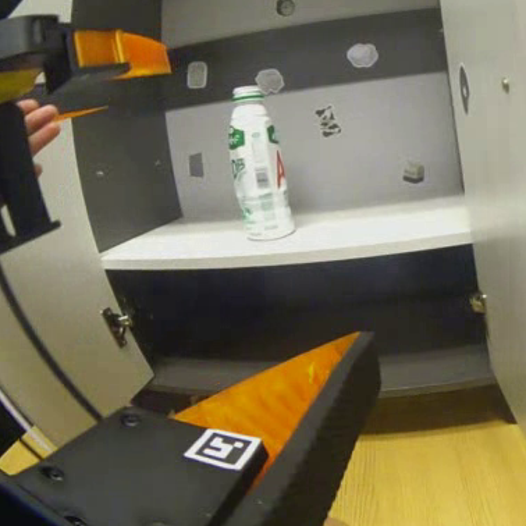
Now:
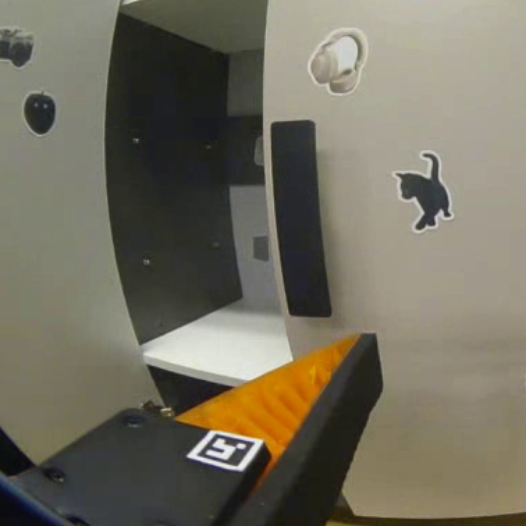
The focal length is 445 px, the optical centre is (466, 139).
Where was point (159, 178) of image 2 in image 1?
[109, 103]
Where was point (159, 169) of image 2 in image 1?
[109, 95]
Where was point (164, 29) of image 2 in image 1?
out of view
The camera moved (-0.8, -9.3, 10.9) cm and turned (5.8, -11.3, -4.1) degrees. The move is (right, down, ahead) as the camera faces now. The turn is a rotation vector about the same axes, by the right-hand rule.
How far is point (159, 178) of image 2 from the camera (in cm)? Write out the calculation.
In image 1: (109, 103)
Lens distortion: too large to triangulate
Depth by eye ≈ 46.7 cm
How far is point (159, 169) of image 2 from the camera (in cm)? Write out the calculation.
In image 1: (109, 95)
Lens distortion: too large to triangulate
Depth by eye ≈ 47.0 cm
